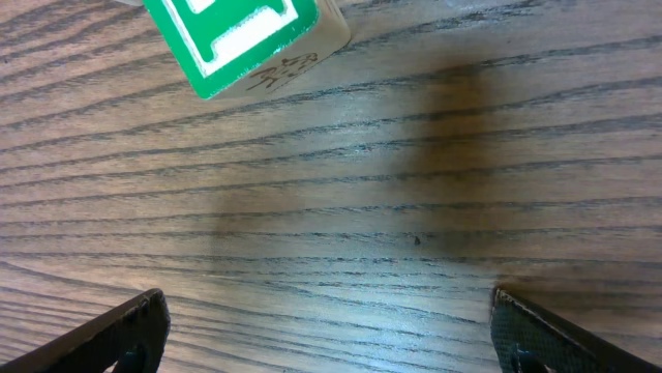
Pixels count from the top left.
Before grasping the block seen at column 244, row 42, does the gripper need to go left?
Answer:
Yes
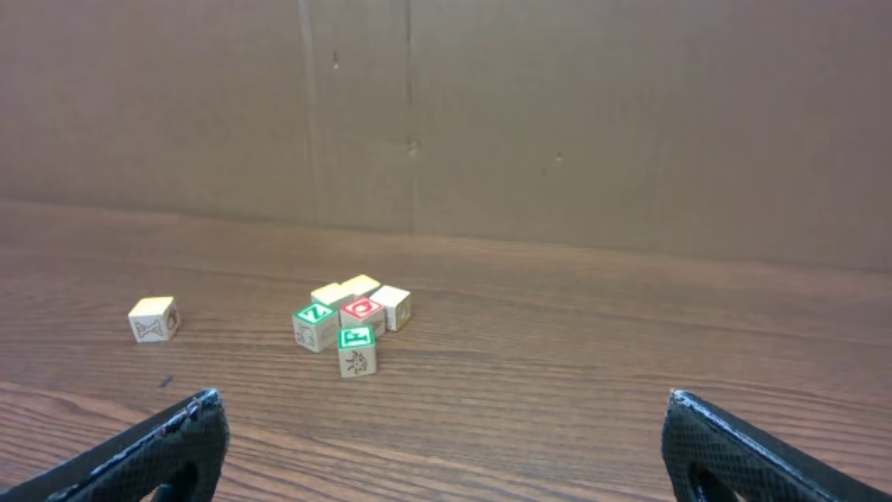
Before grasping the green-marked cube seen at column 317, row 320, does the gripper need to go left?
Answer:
Yes
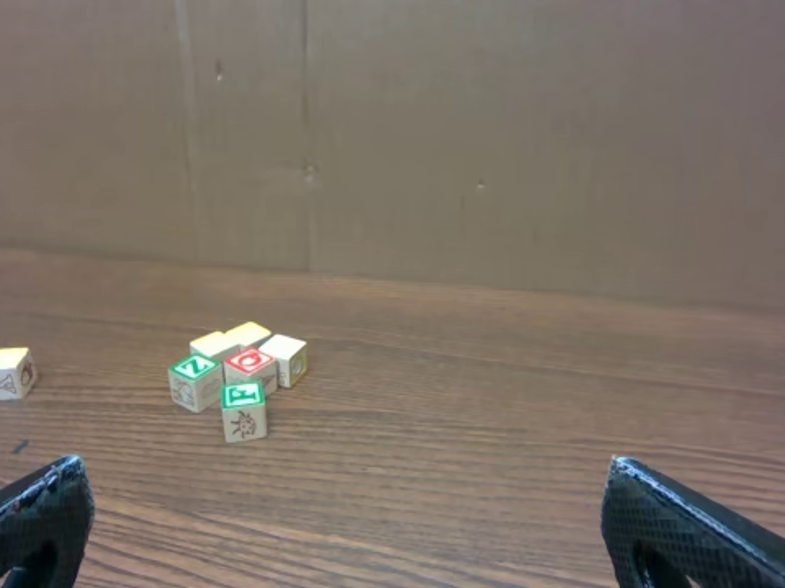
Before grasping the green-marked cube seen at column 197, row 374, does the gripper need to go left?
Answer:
Yes
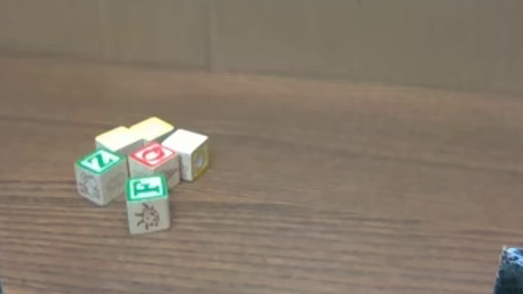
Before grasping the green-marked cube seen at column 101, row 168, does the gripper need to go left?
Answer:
Yes
